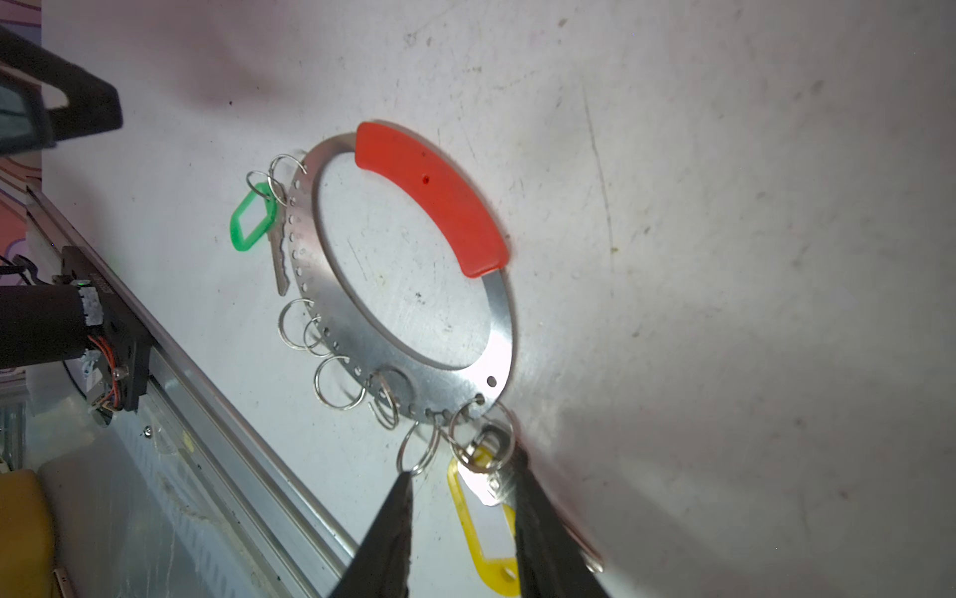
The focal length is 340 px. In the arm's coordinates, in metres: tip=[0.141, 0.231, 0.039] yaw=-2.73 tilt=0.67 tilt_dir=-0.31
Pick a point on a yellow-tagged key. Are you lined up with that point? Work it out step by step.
Yellow-tagged key: pixel (488, 466)
Spot straight below the gripper: (494, 448)
Gap right in the picture ~ -0.001 m
Gap up in the picture ~ -0.006 m
Picture right, in the arm's axes = (cos(yaw), sin(yaw)) = (cos(-2.73), sin(-2.73)) = (-0.916, -0.400)
Picture up, in the arm's axes = (-sin(yaw), cos(yaw)) = (0.400, -0.916)
Move = gap right * picture right + gap up * picture up = -0.001 * (-0.916, -0.400) + (-0.006) * (0.400, -0.916) = (-0.001, 0.006) m
Goal = tip + move = (0.141, 0.231) + (-0.001, 0.006) = (0.140, 0.237) m
Length of the move = sqrt((-0.001)**2 + 0.006**2) = 0.006 m
Lined up (within 0.02 m)? 0.006 < 0.02, so yes
